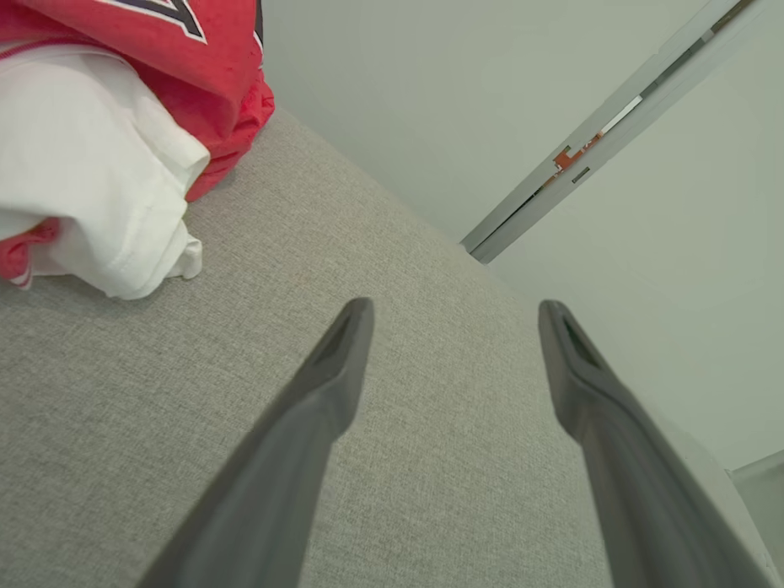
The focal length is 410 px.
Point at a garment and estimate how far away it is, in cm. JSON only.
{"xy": [43, 137], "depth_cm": 14.1}
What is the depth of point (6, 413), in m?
0.136
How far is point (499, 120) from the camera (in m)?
0.658
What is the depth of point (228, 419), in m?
0.183
